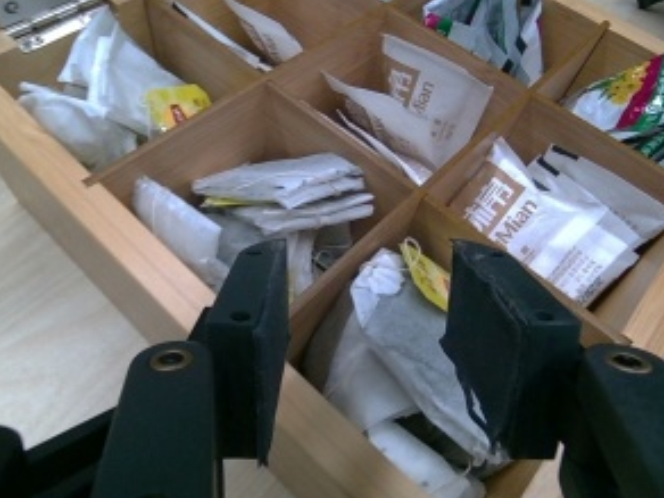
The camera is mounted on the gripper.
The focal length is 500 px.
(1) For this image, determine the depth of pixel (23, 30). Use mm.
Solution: around 178 mm
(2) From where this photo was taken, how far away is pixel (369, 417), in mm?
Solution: around 129 mm
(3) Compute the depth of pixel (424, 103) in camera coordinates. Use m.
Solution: around 0.208 m
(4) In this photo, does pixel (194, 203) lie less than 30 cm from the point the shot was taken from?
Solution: yep
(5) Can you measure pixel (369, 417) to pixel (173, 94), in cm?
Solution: around 13.2 cm
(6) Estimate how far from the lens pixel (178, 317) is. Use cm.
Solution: around 12.4 cm
